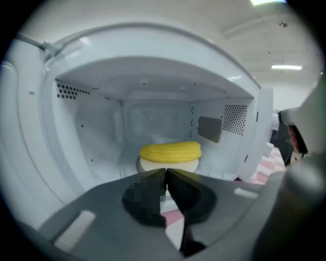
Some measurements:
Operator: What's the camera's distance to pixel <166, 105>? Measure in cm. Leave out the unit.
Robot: 31.8
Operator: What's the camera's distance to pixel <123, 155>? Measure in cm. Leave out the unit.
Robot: 21.4
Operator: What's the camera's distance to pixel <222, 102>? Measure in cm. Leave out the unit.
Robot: 17.2
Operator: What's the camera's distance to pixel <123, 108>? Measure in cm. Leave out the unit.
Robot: 27.6
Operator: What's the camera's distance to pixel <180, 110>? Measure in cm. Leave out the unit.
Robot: 33.9
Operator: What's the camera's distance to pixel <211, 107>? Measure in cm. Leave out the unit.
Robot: 21.6
